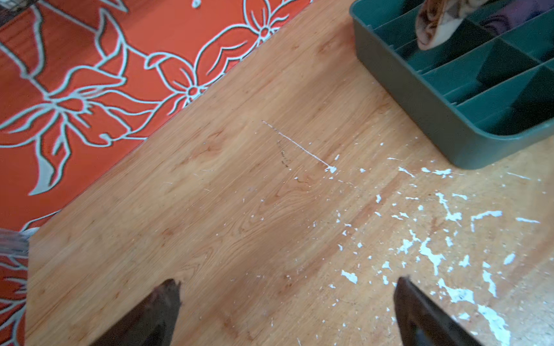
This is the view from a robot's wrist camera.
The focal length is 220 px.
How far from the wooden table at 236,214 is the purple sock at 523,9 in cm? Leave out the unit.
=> 48.9
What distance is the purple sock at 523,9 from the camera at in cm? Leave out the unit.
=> 27.8
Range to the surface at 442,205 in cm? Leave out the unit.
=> 26.6
